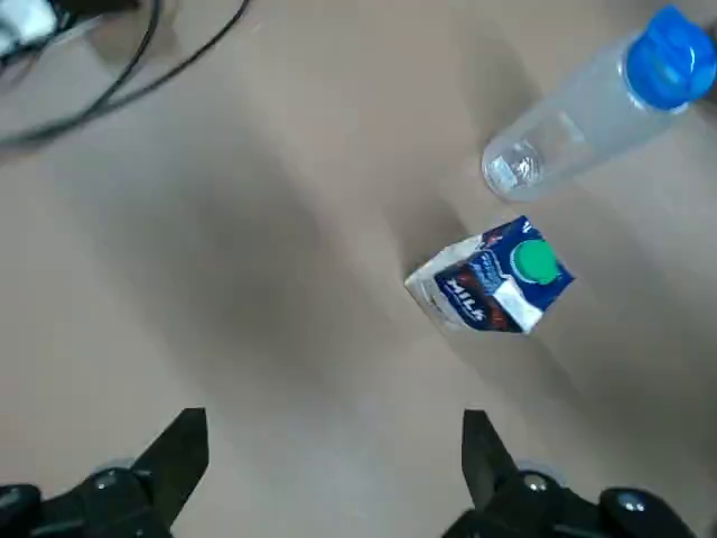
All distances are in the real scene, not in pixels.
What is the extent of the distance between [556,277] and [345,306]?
24.1 cm

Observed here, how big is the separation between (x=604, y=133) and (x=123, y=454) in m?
0.55

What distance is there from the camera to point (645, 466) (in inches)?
21.49

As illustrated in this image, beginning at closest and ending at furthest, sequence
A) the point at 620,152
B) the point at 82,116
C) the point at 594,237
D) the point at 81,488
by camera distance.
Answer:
the point at 81,488, the point at 620,152, the point at 82,116, the point at 594,237

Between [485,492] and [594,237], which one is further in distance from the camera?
[594,237]

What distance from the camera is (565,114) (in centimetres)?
38.3

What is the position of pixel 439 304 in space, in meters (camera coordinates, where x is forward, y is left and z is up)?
(0.441, -0.080, -0.029)

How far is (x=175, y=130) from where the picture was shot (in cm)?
49.1

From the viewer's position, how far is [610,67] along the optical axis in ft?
1.08

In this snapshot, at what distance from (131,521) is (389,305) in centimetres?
44.2

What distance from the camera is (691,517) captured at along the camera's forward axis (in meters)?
0.55

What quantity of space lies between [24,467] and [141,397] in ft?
0.41

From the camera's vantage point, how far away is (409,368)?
0.51 meters

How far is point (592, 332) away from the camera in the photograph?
551mm

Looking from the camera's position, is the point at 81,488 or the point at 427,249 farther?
the point at 427,249

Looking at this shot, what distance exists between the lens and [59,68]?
0.48 m

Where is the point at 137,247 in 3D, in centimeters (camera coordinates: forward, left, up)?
(47.3, 24.4, 3.1)
